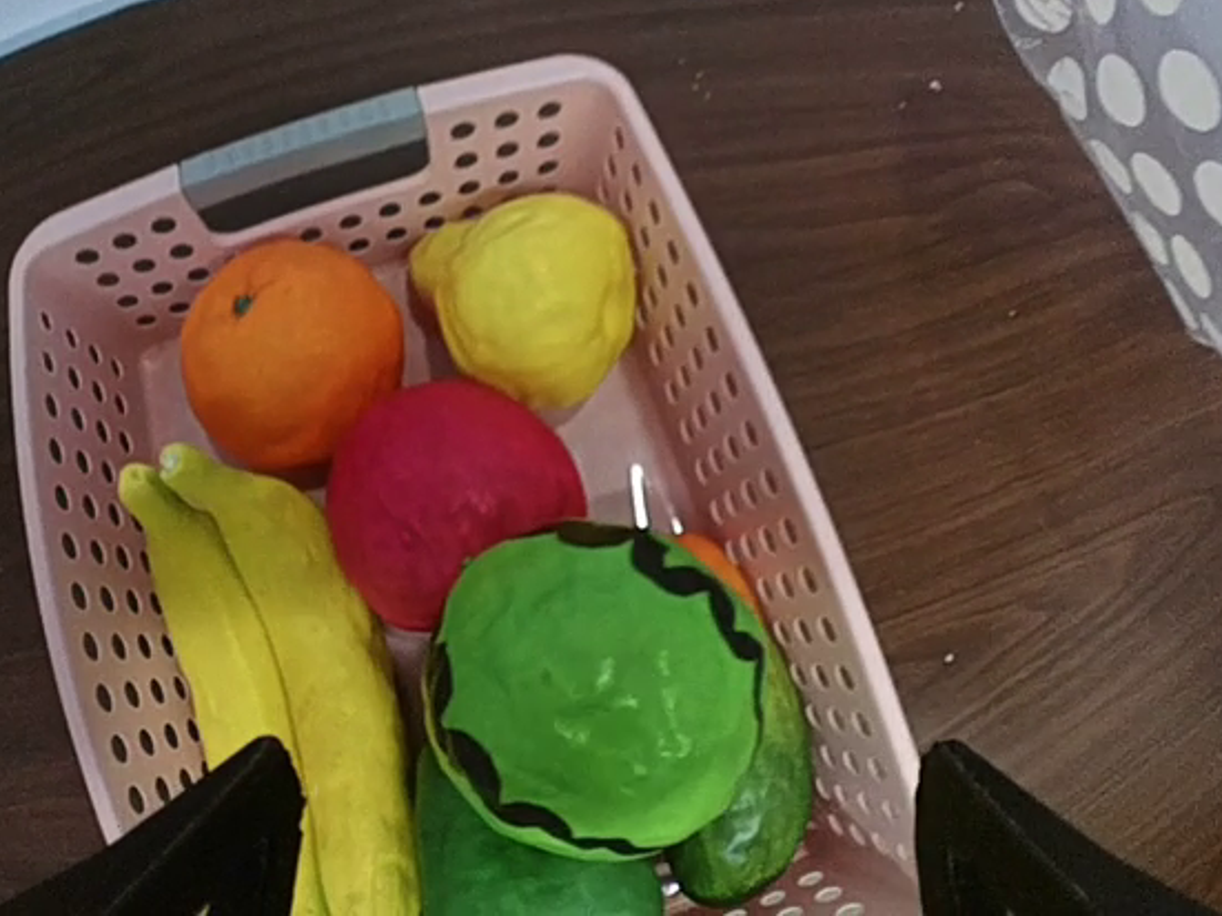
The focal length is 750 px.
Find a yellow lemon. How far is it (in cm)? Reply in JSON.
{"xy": [531, 296], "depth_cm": 21.9}
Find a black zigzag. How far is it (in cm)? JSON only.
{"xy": [593, 684], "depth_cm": 13.5}
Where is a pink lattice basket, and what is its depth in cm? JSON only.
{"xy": [67, 517], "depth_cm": 18.0}
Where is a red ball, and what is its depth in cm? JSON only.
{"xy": [438, 495], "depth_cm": 19.2}
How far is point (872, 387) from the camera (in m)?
0.292
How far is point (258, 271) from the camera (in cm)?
21.0
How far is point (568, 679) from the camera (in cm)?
13.5
